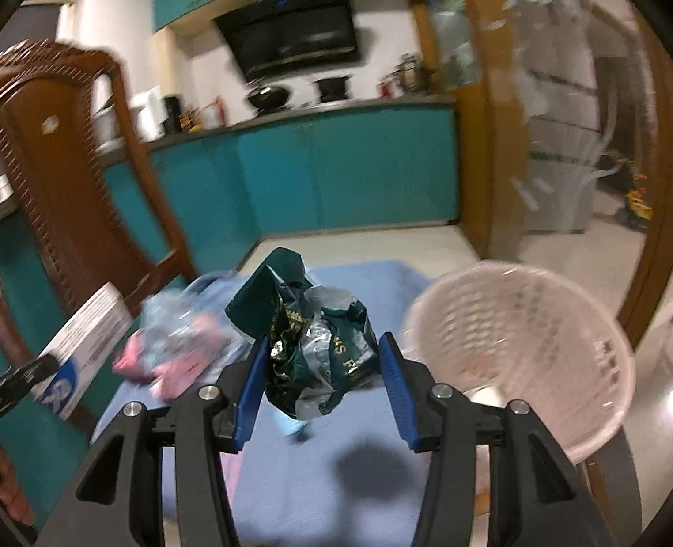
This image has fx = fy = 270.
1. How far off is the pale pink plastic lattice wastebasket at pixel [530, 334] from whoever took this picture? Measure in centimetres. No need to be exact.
~32 cm.
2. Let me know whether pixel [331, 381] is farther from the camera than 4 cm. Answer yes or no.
Yes.
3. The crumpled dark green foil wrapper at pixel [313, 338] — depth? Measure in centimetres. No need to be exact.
~11 cm.
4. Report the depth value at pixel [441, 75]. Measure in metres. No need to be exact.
~1.37 m.
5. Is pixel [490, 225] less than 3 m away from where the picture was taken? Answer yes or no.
Yes.
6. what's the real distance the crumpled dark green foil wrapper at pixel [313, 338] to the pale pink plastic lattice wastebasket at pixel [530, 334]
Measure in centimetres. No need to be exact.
~38 cm.
